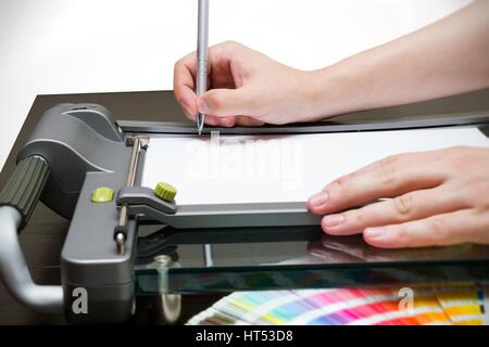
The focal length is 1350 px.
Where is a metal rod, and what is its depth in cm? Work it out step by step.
Pixel: (124, 206)
Endpoints: (118, 254), (138, 137)
Apparent size = sqrt((138 - 118)**2 + (254 - 137)**2) = 119 px
Physical size ~ 8.8 cm
Depth = focal length * physical size / apparent size = 1350 * 8.8 / 119 = 99.8 cm
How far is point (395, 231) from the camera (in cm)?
103.2
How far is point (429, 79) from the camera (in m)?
1.27
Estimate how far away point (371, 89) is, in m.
1.27
